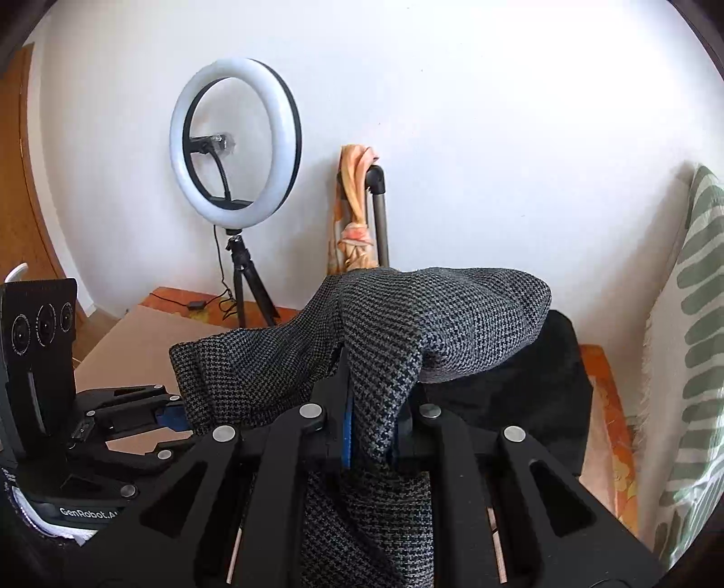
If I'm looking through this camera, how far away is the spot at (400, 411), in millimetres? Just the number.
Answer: 78
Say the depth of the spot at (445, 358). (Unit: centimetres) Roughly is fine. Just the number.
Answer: 9
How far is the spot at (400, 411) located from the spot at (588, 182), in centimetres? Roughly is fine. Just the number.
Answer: 40
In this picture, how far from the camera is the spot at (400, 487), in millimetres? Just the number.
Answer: 71
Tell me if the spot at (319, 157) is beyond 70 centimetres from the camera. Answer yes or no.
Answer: No
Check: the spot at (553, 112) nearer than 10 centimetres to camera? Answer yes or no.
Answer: No
